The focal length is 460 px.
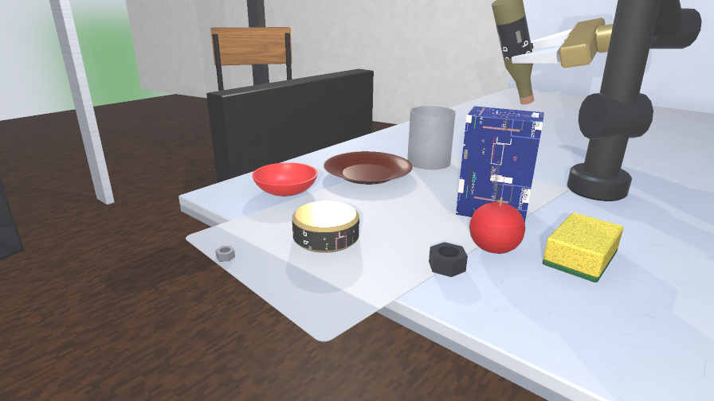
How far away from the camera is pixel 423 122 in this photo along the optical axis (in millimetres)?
800

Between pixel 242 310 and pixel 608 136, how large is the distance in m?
1.285

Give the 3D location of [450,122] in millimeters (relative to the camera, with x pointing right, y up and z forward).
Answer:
(165, 137, 807)

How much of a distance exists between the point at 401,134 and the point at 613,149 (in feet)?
1.510

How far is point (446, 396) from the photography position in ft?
4.119

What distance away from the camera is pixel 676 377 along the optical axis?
0.378 meters

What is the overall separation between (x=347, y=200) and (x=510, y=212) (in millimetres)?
255

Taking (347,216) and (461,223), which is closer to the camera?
(347,216)

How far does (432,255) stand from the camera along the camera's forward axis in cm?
51.8

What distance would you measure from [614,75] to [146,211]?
86.86 inches

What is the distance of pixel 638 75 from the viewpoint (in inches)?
25.59

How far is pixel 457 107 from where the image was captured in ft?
4.299

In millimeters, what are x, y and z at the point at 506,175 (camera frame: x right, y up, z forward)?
(199, 33, 609)

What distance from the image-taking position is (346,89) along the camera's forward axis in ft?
7.017

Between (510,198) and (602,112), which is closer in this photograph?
(510,198)

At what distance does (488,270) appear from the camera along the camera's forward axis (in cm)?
52.6

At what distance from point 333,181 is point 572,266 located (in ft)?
1.303

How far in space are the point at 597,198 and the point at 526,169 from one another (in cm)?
19.0

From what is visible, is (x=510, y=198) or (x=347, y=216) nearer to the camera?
(x=347, y=216)

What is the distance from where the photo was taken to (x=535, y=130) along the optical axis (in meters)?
0.574

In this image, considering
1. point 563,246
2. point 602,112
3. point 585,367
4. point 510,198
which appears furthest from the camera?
point 602,112

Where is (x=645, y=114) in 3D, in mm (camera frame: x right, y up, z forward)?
(420, 126, 665)

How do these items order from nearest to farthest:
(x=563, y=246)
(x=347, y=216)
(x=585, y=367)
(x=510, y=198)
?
(x=585, y=367) → (x=563, y=246) → (x=347, y=216) → (x=510, y=198)
